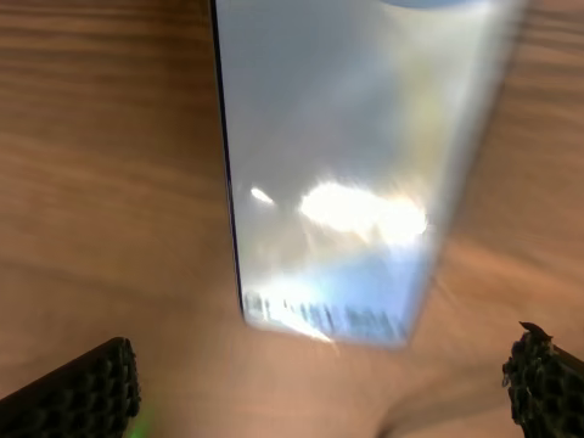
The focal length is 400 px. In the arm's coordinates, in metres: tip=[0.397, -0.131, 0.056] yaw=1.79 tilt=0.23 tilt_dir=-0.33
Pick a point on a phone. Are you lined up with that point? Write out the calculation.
Phone: pixel (360, 78)
Going straight down, the gripper lands at: (330, 206)
Offset right in the image ≈ 0.008 m
Offset up in the image ≈ 0.048 m
Image right, in the arm's axes = (cos(yaw), sin(yaw)) = (cos(1.79), sin(1.79)) = (-0.217, 0.976)
Image up, in the arm's axes = (-sin(yaw), cos(yaw)) = (-0.976, -0.217)
Move = offset right × image right + offset up × image up = 0.008 × (-0.217, 0.976) + 0.048 × (-0.976, -0.217) = (-0.049, -0.003) m
New position = tip + move = (0.397, -0.131) + (-0.049, -0.003) = (0.348, -0.134) m
Length of the move = √((-0.049)² + (-0.003)²) = 0.049 m
Lined up (within 0.02 m)? 0.049 ≥ 0.02, so no
